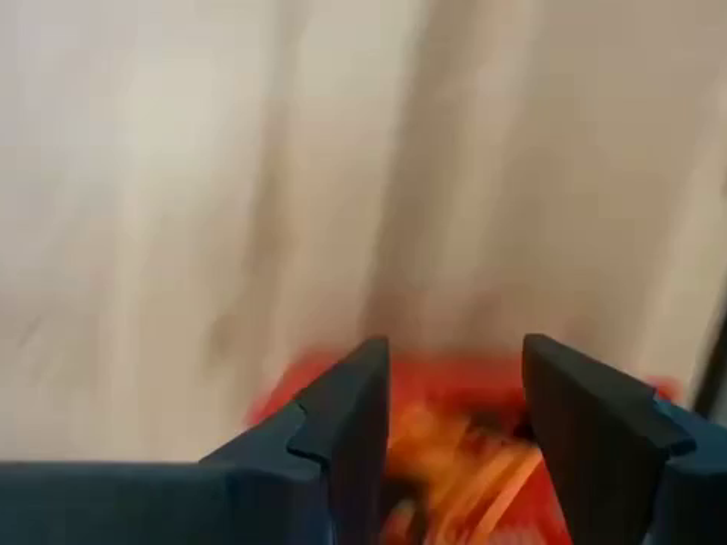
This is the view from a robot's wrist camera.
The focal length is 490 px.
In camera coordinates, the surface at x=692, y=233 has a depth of 22.1 cm.
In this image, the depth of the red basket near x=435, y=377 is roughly 21.3 cm.
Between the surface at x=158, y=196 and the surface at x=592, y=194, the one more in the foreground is the surface at x=158, y=196.
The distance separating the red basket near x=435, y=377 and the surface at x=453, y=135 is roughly 10.2 cm.
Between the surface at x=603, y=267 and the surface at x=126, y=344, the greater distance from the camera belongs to the surface at x=603, y=267.
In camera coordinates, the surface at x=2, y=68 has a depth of 16.1 cm.
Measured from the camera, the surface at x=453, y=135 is 19.0 cm away.
